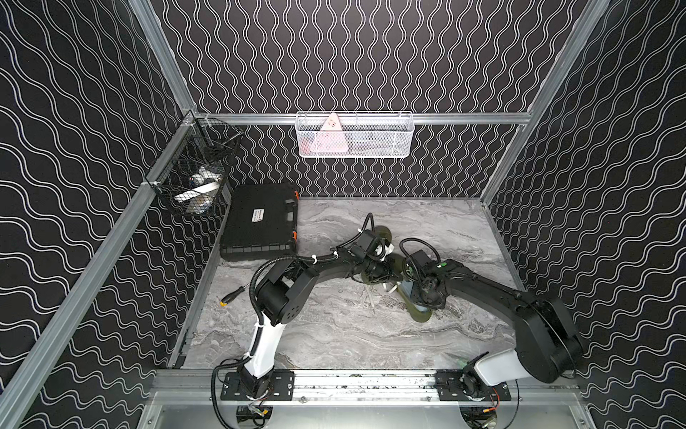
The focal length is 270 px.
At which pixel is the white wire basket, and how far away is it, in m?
(314, 141), 0.895 m
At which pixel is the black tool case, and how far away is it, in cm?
(262, 221), 104.9 cm
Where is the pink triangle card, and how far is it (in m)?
(331, 139), 0.884 m
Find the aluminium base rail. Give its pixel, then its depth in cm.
(414, 385), 77.1 cm
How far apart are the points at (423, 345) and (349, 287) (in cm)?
30.3
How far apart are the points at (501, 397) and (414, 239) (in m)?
0.496
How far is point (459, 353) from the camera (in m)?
0.820
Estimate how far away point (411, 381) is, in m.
0.774
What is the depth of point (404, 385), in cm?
77.1
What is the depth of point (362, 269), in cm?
75.4
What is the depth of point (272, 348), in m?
0.617
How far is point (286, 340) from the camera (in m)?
0.845
